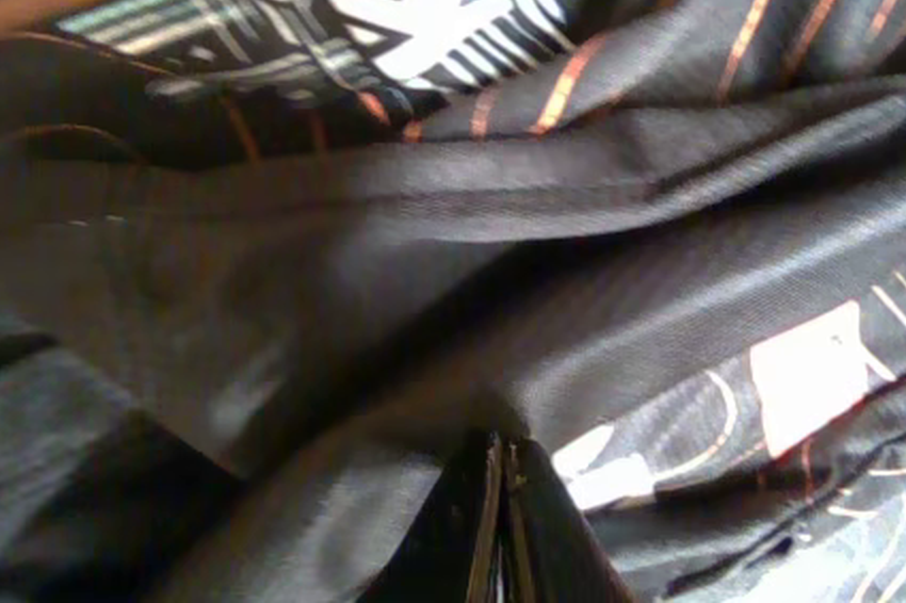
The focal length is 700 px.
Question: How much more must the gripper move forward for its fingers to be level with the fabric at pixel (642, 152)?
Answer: 0.6 inches

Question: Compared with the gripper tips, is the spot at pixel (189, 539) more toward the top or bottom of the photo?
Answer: bottom

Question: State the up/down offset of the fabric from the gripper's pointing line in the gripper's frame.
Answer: up 1.6 inches

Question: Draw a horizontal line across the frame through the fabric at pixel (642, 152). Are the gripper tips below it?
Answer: yes

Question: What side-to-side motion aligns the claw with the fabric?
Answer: right 0.7 inches

